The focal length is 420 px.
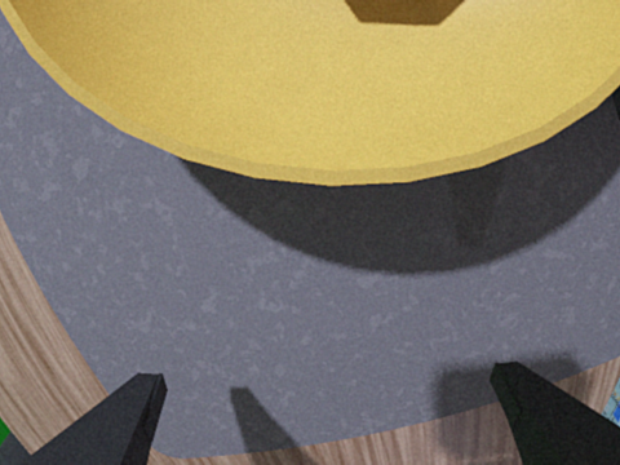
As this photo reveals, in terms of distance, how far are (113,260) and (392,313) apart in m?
0.102

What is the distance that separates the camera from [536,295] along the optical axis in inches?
5.43

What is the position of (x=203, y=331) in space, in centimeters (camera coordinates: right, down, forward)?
(-4.0, 3.7, 15.1)

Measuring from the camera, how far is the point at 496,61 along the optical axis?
8.8 cm

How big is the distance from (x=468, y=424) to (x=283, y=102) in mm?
157

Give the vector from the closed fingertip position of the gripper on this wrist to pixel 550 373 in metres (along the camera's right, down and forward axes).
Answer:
(0.097, 0.015, 0.033)

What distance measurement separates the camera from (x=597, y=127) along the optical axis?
0.113 m

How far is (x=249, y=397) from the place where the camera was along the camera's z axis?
0.164m

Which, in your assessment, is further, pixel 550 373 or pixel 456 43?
pixel 550 373

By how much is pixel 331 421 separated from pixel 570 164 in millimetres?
137

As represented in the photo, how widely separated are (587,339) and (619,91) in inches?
3.95

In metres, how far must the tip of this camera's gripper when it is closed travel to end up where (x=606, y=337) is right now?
0.123

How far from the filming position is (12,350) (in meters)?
0.167

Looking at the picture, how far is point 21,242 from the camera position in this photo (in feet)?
0.464

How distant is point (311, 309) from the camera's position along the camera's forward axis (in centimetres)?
14.4

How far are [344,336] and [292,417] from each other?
5.0 cm

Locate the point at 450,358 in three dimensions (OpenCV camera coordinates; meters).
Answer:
(0.054, 0.048, 0.150)

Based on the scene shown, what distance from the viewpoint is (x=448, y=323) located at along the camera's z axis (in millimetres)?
144

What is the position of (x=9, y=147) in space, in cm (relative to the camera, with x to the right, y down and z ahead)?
(-11.1, -3.2, 12.6)

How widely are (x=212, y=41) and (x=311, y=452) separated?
17.3cm

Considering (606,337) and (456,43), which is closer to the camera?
(456,43)

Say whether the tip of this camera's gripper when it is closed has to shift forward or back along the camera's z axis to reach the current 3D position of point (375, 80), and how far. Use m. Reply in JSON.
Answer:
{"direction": "back", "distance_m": 0.024}

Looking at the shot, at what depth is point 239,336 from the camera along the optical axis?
151 mm

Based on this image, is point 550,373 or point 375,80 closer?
point 375,80
